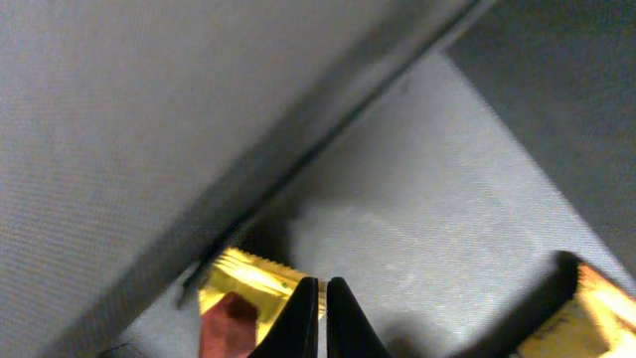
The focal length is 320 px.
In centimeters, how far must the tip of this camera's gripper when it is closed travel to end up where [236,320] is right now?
3.3

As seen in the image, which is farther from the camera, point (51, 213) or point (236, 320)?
point (51, 213)

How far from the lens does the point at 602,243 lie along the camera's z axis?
4.66 inches

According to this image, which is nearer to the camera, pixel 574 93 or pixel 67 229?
pixel 574 93

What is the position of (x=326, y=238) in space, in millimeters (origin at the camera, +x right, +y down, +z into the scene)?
(2, 23, 126)

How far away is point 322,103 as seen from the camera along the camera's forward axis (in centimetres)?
11.7

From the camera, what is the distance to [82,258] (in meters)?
0.136

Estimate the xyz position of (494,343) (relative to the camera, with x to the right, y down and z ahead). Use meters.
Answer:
(0.070, 0.066, 0.129)

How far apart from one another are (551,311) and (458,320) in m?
0.035

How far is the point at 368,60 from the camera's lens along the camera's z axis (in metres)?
0.113

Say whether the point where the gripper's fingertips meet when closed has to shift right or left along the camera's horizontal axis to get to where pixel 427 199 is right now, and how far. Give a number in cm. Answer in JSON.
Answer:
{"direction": "right", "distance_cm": 4.1}

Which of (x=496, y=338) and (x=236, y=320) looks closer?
(x=236, y=320)

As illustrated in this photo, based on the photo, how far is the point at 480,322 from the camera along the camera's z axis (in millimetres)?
128

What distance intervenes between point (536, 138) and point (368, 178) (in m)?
0.063

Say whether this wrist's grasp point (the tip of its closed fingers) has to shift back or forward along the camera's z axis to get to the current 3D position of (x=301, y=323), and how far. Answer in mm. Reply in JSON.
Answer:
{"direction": "back", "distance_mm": 29}

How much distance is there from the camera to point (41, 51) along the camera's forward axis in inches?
4.80

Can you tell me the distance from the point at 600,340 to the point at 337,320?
3.89 inches

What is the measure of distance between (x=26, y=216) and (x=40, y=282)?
0.030 meters

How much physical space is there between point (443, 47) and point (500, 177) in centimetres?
5.1

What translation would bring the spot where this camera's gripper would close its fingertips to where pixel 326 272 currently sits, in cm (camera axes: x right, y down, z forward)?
(0.3, 0.3, 3.3)

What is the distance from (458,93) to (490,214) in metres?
0.046

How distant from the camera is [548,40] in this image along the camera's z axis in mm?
110

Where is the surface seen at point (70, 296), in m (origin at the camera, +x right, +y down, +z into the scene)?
(-0.111, 0.052, 0.140)

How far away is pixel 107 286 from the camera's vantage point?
0.138 m

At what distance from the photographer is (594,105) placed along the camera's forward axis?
0.371ft
